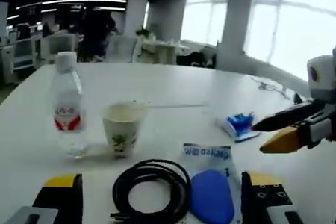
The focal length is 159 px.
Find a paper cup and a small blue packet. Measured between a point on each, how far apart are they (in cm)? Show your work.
Paper cup: at (123, 127), depth ≈ 23.5 cm
Small blue packet: at (240, 124), depth ≈ 39.8 cm
Difference across the image ≈ 28.4 cm
Depth difference = 39.8 - 23.5 = 16.3 cm
Straight-line distance = √(difference across the image² + depth difference²) = √(28.4² + 16.3²) = 32.7 cm
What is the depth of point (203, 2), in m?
3.204
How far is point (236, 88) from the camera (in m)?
0.822
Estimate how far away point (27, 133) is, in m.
0.262
